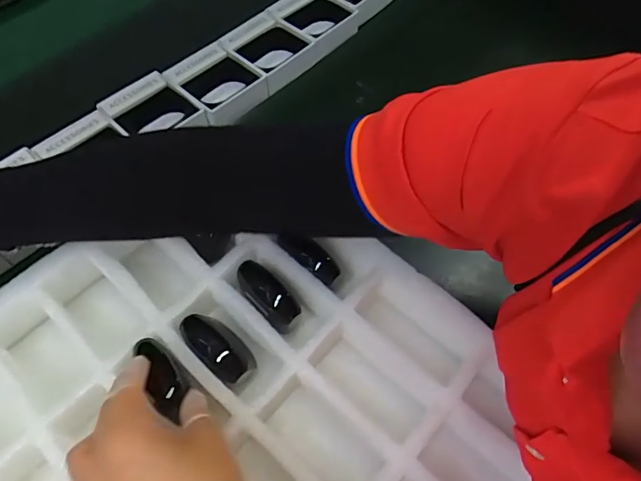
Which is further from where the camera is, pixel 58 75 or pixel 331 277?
pixel 58 75

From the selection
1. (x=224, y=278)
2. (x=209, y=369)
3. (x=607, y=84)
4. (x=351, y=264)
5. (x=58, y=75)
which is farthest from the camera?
(x=58, y=75)

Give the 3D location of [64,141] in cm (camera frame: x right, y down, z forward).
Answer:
(-26.0, -10.0, 47.8)

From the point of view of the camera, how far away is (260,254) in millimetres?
376

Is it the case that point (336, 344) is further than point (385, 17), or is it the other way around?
point (385, 17)

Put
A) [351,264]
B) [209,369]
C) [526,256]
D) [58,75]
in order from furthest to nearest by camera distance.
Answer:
[58,75] > [351,264] > [209,369] > [526,256]

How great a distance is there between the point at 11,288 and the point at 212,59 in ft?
1.066

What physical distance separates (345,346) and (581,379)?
0.203m

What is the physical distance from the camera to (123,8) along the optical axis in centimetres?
79.6

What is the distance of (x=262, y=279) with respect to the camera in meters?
0.372

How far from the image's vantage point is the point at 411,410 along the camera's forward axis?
1.163 ft

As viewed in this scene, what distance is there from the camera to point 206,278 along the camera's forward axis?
364mm

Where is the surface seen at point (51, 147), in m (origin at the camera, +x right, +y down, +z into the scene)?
(-0.270, -0.094, 0.473)

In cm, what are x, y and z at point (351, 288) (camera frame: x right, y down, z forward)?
(2.6, 4.1, 40.5)

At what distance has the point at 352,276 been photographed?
15.91 inches

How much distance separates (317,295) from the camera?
0.366 m

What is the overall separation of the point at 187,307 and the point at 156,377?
0.054m

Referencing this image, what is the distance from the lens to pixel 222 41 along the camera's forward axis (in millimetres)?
550

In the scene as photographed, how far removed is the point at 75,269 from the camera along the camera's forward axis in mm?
378

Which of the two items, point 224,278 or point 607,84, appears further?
point 224,278

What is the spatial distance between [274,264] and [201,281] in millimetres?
58

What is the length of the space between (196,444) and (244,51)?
0.470 metres

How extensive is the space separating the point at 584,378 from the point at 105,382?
0.942 ft
